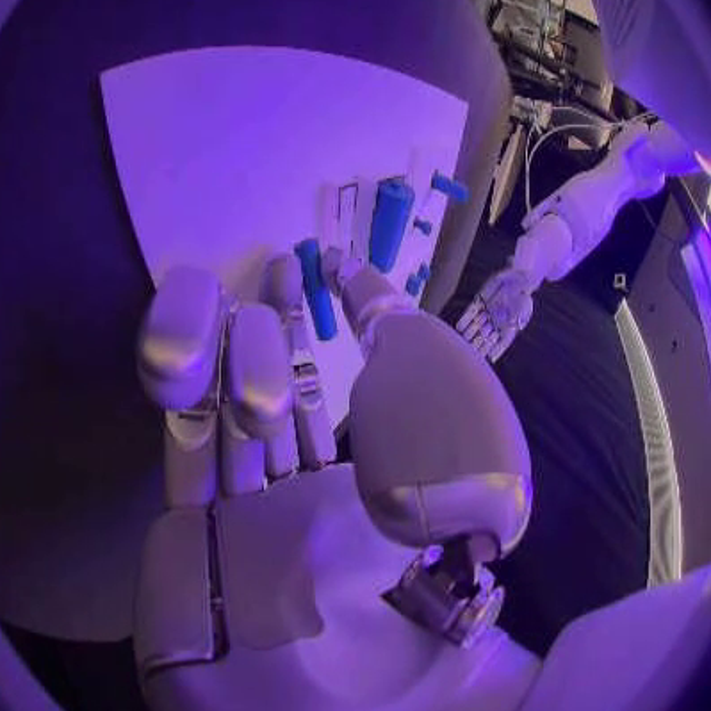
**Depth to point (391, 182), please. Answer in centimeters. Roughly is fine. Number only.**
16

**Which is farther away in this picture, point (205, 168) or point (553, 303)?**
point (553, 303)

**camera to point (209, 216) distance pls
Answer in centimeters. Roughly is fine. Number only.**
9

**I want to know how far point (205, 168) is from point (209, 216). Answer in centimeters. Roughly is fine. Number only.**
2

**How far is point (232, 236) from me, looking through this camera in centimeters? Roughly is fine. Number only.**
11

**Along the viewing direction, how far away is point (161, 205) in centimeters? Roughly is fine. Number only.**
7

